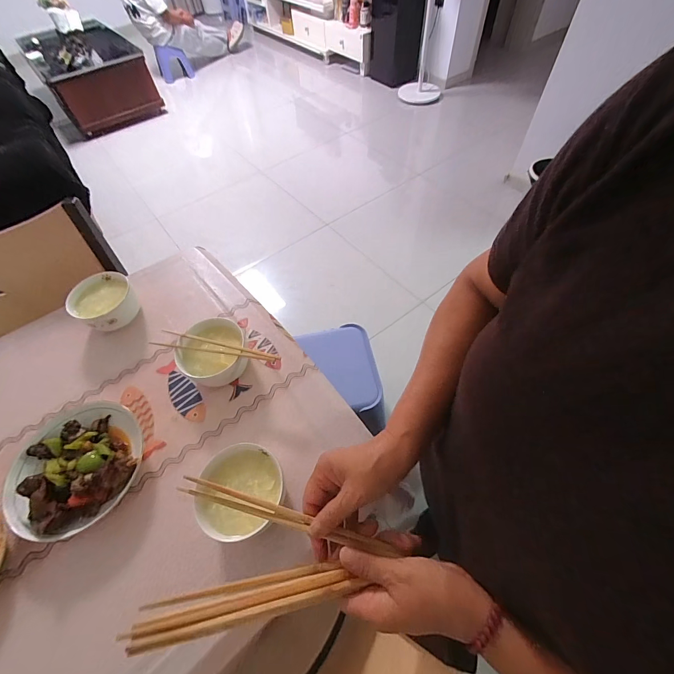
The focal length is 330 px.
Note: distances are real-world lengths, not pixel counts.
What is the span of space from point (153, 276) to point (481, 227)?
2.061 m

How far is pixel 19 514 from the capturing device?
1.546 feet

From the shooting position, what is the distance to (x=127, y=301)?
69.6 cm

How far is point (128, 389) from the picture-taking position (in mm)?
616

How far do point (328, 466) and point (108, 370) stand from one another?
0.572 metres

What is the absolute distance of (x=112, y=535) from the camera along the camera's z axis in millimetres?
490

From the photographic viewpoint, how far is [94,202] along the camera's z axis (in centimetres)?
205.9

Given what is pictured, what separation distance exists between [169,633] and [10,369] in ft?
2.035

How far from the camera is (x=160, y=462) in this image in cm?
54.1

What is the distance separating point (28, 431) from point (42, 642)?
1.048 ft

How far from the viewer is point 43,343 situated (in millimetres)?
636

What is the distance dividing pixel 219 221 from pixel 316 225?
0.599 metres

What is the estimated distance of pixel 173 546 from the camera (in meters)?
0.479

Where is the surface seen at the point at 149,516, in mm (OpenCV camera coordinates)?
(-285, 273, 499)

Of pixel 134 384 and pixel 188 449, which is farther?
pixel 134 384

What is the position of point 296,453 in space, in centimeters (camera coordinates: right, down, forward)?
(-6.7, 19.4, 54.4)

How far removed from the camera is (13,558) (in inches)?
18.77

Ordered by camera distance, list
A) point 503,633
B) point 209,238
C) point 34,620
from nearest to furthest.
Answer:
point 503,633
point 34,620
point 209,238

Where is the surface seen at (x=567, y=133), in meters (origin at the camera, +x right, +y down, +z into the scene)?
(1.154, -1.020, 1.639)

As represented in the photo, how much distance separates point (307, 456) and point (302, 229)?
6.079 feet

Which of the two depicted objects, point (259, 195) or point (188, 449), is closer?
point (188, 449)

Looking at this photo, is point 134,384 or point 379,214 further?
point 379,214

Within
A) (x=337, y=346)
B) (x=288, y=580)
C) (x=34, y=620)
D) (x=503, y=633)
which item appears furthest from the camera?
(x=337, y=346)
